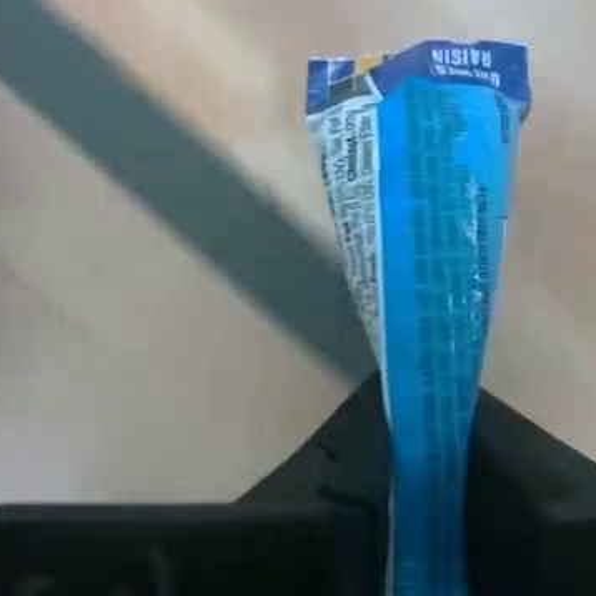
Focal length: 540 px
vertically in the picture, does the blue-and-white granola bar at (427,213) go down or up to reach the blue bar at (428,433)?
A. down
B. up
A.
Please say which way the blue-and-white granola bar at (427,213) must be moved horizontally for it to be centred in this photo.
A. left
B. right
A.
